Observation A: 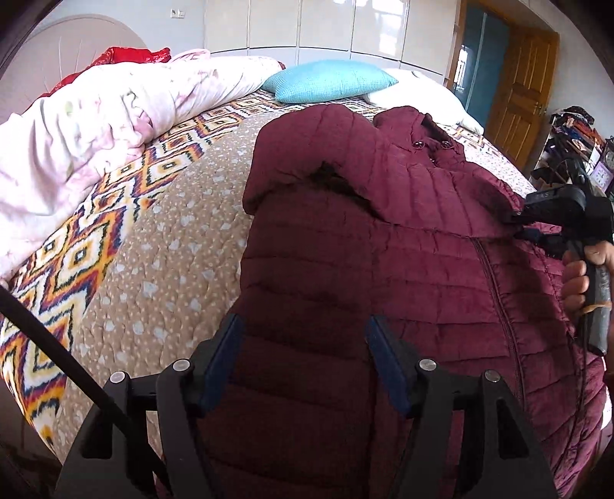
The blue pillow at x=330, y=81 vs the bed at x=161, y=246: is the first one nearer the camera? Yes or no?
no
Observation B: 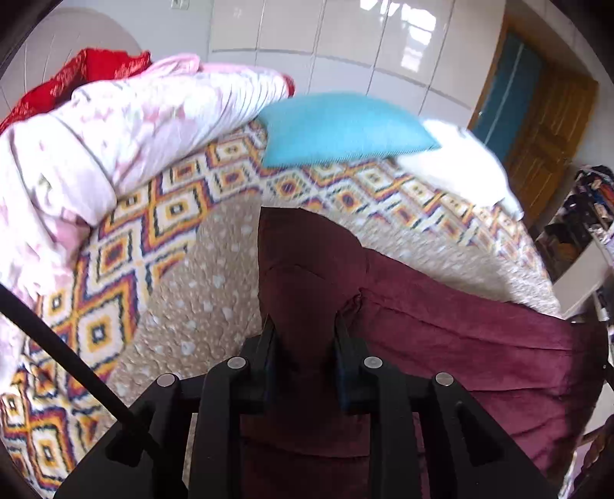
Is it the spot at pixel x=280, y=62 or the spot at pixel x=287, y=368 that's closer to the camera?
the spot at pixel x=287, y=368
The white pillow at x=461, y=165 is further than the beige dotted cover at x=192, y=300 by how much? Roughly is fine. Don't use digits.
two hundred thirty-four millimetres
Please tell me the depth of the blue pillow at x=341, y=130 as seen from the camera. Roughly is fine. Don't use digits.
four hundred fifty-five millimetres
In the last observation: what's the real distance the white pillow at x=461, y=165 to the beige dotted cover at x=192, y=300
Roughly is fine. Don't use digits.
six hundred sixty-nine millimetres
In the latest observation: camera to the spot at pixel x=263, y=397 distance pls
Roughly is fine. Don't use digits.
sixty-four millimetres
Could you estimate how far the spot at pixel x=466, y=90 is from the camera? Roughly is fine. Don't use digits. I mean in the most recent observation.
one thousand one hundred twenty-eight millimetres
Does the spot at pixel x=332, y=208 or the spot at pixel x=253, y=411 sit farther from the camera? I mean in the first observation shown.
the spot at pixel x=332, y=208
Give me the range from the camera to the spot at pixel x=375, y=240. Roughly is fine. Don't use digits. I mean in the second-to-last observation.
two hundred seventeen millimetres
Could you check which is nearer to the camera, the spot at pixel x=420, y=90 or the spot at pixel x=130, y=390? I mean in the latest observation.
the spot at pixel x=130, y=390
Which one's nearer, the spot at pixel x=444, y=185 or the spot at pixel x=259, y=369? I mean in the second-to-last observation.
the spot at pixel x=259, y=369
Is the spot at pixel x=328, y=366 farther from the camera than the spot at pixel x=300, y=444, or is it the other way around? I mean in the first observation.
the spot at pixel x=328, y=366
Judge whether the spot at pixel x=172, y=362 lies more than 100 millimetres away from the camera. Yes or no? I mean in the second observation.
yes
